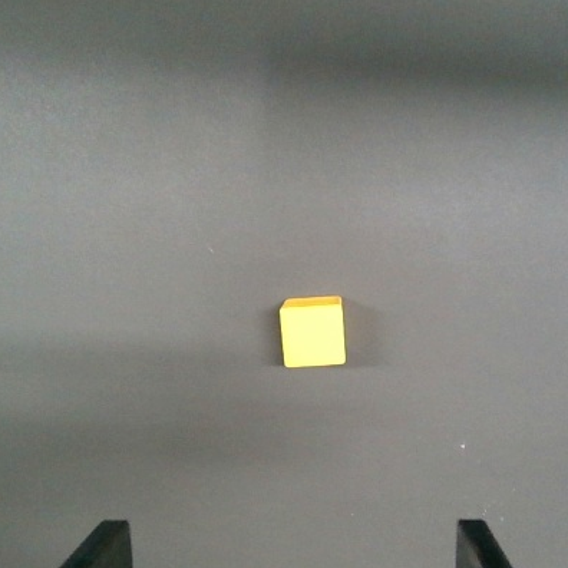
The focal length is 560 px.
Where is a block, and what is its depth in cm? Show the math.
Position in the image: (310, 320)
Edges: (281, 334), (344, 329)
Span in pixels = √((344 - 281)² + (334 - 329)²) = 63 px
True span ≈ 5.1 cm
Distance from the camera = focal length · true span / span in pixels = 560 · 5.1 / 63 = 45.3 cm
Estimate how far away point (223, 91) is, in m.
0.455
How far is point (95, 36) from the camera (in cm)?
44.9
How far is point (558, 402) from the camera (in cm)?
50.6
